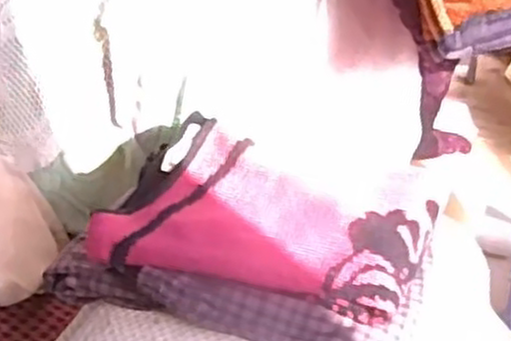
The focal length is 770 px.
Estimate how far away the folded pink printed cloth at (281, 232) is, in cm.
65.5
